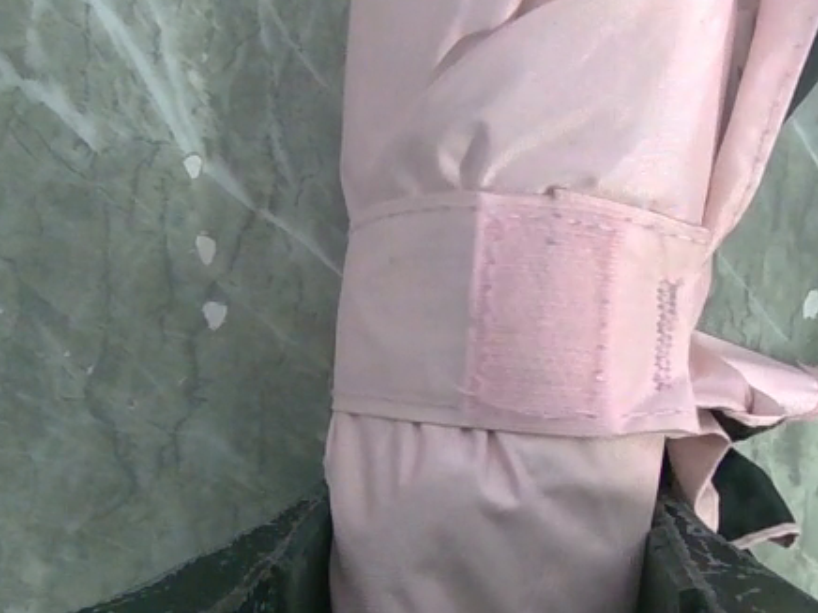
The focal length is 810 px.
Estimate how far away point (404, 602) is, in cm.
9.5
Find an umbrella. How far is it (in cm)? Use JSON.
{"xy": [576, 57], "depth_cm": 8.7}
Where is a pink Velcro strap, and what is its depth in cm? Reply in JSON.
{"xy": [520, 297], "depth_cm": 9.0}
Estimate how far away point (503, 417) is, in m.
0.092
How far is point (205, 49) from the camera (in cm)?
13.0
